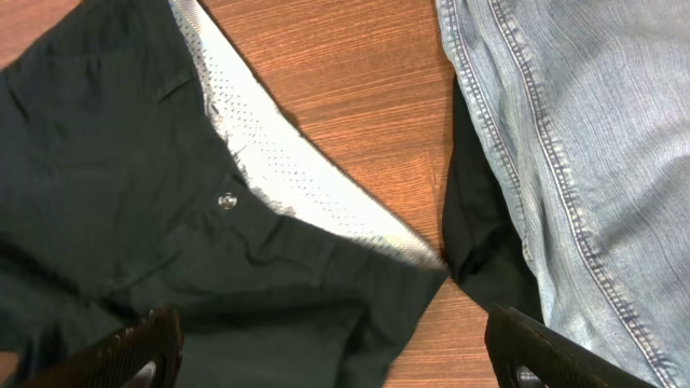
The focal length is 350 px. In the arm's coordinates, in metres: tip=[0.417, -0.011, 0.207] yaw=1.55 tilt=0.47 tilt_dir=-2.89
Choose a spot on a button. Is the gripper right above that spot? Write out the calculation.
Button: pixel (226, 199)
Going straight down, the gripper lands at: (377, 239)
Error right in the image ≈ -0.139 m
Error up in the image ≈ 0.034 m
Image right, in the arm's axes = (cos(yaw), sin(yaw)) = (cos(1.55), sin(1.55)) = (0.021, 1.000)
Image up, in the arm's axes = (-sin(yaw), cos(yaw)) = (-1.000, 0.021)
Move = error right · image right + error up · image up = -0.139 · (0.021, 1.000) + 0.034 · (-1.000, 0.021) = (-0.037, -0.138) m
New position = tip + move = (0.417, -0.011) + (-0.037, -0.138) = (0.380, -0.149) m
Distance to move = √((-0.037)² + (-0.138)²) = 0.143 m
Lined up (within 0.02 m)? 0.143 ≥ 0.02, so no
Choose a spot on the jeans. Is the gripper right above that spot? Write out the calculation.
Jeans: pixel (571, 65)
Going straight down, the gripper lands at: (377, 239)
Error right in the image ≈ 0.138 m
Error up in the image ≈ 0.129 m
Image right, in the arm's axes = (cos(yaw), sin(yaw)) = (cos(1.55), sin(1.55)) = (0.021, 1.000)
Image up, in the arm's axes = (-sin(yaw), cos(yaw)) = (-1.000, 0.021)
Move = error right · image right + error up · image up = 0.138 · (0.021, 1.000) + 0.129 · (-1.000, 0.021) = (-0.126, 0.141) m
New position = tip + move = (0.417, -0.011) + (-0.126, 0.141) = (0.291, 0.130) m
Distance to move = √((-0.126)² + 0.141²) = 0.189 m
Lined up (within 0.02 m)? 0.189 ≥ 0.02, so no
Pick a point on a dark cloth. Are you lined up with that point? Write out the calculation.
Dark cloth: pixel (492, 274)
Going straight down, the gripper lands at: (377, 239)
Error right in the image ≈ 0.092 m
Error up in the image ≈ -0.024 m
Image right, in the arm's axes = (cos(yaw), sin(yaw)) = (cos(1.55), sin(1.55)) = (0.021, 1.000)
Image up, in the arm's axes = (-sin(yaw), cos(yaw)) = (-1.000, 0.021)
Move = error right · image right + error up · image up = 0.092 · (0.021, 1.000) + (-0.024) · (-1.000, 0.021) = (0.026, 0.091) m
New position = tip + move = (0.417, -0.011) + (0.026, 0.091) = (0.443, 0.080) m
Distance to move = √(0.026² + 0.091²) = 0.095 m
Lined up (within 0.02 m)? 0.095 ≥ 0.02, so no
